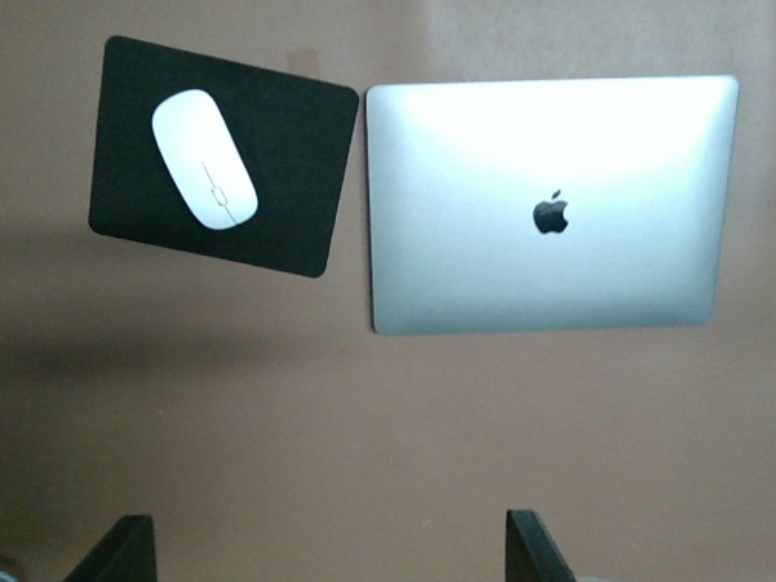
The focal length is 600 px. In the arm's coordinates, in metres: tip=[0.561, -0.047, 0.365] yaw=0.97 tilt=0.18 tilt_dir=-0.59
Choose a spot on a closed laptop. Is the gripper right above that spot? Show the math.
Closed laptop: at (551, 204)
Going straight down, the gripper lands at: (358, 261)
Gap right in the picture: about 0.165 m
Gap up in the picture: about 0.048 m
Picture right, in the arm's axes = (cos(yaw), sin(yaw)) = (cos(0.97), sin(0.97)) = (0.565, 0.825)
Picture up, in the arm's axes = (-sin(yaw), cos(yaw)) = (-0.825, 0.565)
Move = gap right * picture right + gap up * picture up = 0.165 * (0.565, 0.825) + 0.048 * (-0.825, 0.565) = (0.054, 0.163) m
Target = tip + move = (0.561, -0.047) + (0.054, 0.163) = (0.615, 0.116) m
Length of the move = sqrt(0.054^2 + 0.163^2) = 0.172 m
Lined up (within 0.02 m)? 0.172 >= 0.02, so no
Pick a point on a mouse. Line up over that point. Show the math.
Mouse: at (204, 159)
Going straight down, the gripper lands at: (358, 261)
Gap right in the picture: about -0.121 m
Gap up in the picture: about 0.089 m
Picture right, in the arm's axes = (cos(yaw), sin(yaw)) = (cos(0.97), sin(0.97)) = (0.565, 0.825)
Picture up, in the arm's axes = (-sin(yaw), cos(yaw)) = (-0.825, 0.565)
Move = gap right * picture right + gap up * picture up = -0.121 * (0.565, 0.825) + 0.089 * (-0.825, 0.565) = (-0.142, -0.050) m
Target = tip + move = (0.561, -0.047) + (-0.142, -0.050) = (0.419, -0.097) m
Length of the move = sqrt((-0.142)^2 + (-0.050)^2) = 0.151 m
Lined up before the move (within 0.02 m)? 0.151 >= 0.02, so no
